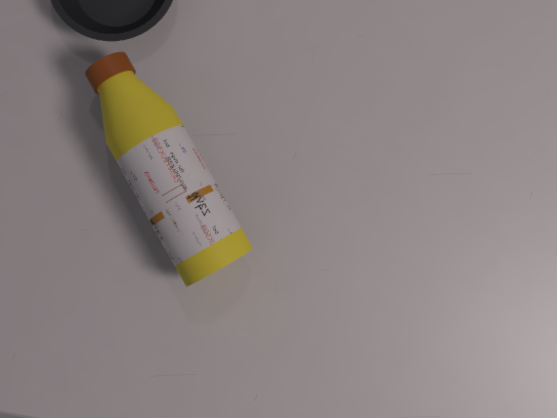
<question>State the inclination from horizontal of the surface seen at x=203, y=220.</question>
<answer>14 deg</answer>
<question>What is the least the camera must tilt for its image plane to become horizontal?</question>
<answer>5 deg</answer>
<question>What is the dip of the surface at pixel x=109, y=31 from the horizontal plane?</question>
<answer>54 deg</answer>
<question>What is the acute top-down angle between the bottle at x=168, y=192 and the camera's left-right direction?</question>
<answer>60 deg</answer>
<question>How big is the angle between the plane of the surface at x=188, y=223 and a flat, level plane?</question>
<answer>6 deg</answer>
